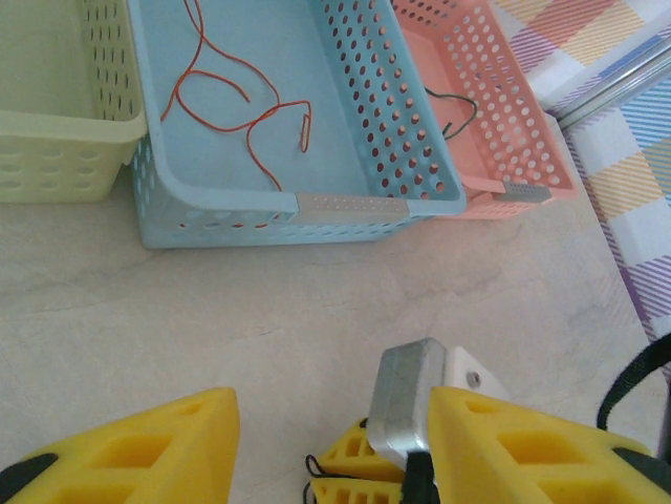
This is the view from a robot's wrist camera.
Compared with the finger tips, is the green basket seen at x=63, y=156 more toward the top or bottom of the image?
Top.
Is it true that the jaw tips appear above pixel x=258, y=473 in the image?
Yes.
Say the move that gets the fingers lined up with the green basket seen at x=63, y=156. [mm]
117 millimetres left, then 32 millimetres up.
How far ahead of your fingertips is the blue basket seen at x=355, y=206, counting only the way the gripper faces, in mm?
About 144 millimetres.
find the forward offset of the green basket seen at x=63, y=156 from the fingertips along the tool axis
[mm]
About 112 millimetres.
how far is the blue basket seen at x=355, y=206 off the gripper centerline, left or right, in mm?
14 millimetres right.
